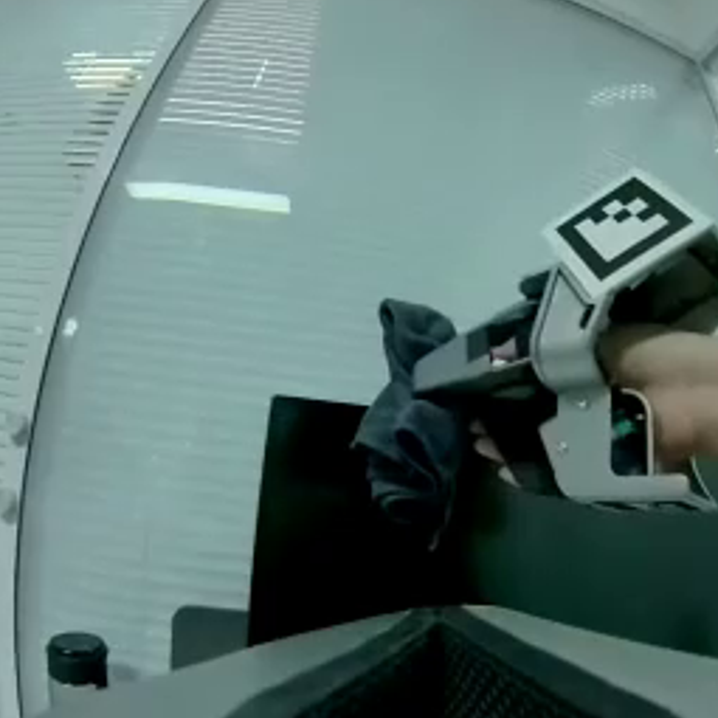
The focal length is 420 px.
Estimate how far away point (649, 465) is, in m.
0.172
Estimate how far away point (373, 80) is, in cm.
65.0
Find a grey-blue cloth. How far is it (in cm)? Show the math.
Location: (412, 443)
Edges: (366, 413), (468, 433)
Apparent size = √((468 − 366)² + (433 − 413)²) = 104 px
True size ≈ 7.0 cm
Depth = focal length × true size ÷ apparent size = 420 × 7.0 ÷ 104 = 28.3 cm
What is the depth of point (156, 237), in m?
0.517
